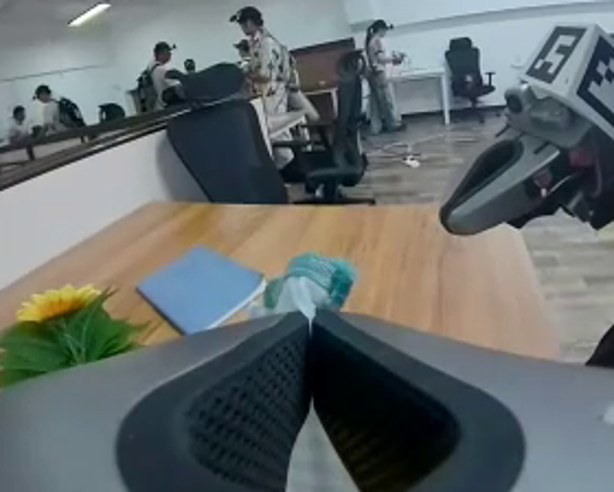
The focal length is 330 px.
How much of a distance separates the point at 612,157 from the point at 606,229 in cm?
202.9

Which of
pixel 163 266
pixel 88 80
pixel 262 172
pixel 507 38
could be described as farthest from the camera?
pixel 88 80

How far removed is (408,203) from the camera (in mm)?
2357

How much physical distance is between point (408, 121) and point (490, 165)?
14.763 ft

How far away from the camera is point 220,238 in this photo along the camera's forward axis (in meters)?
0.724

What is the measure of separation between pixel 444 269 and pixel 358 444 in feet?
1.485

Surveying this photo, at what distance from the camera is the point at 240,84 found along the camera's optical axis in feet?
3.898

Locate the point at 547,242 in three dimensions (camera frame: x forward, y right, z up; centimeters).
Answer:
(161.9, 131.6, -4.9)

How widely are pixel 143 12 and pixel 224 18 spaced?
1.620 meters

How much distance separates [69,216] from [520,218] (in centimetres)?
94.2

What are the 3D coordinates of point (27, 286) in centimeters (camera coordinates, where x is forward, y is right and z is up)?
(62.6, -60.8, -12.5)

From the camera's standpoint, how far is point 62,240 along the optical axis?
29.66 inches

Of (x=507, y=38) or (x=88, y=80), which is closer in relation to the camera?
(x=507, y=38)

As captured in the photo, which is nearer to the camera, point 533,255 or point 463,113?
point 533,255

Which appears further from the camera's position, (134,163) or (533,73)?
(134,163)

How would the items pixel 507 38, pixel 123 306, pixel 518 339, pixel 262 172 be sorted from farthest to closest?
pixel 507 38, pixel 262 172, pixel 123 306, pixel 518 339

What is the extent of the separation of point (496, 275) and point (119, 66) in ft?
21.499

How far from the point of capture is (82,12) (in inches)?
161.16

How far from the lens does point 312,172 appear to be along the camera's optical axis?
6.000 ft

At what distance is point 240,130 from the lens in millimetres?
1259

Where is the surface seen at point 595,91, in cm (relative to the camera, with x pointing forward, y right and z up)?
(16.4, 19.9, 9.2)

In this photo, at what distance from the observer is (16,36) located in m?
3.551

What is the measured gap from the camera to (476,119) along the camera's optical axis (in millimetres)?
3899
